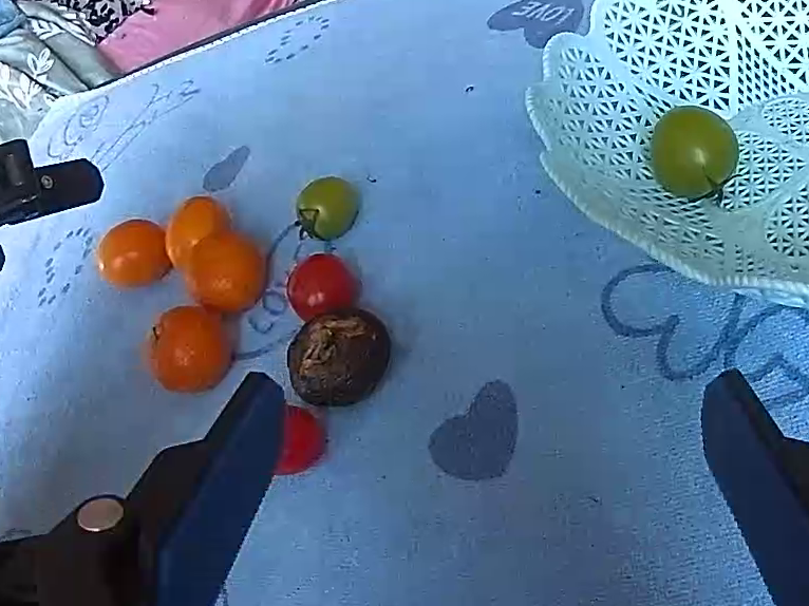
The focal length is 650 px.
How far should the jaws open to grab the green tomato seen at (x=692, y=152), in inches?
about 1.3 inches

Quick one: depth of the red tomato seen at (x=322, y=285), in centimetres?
about 25.3 centimetres

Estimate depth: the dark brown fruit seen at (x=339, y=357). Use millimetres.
about 224 millimetres

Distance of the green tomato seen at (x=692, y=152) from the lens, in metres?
about 0.229 metres

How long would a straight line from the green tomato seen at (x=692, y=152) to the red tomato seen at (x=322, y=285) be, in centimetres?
about 15.2 centimetres

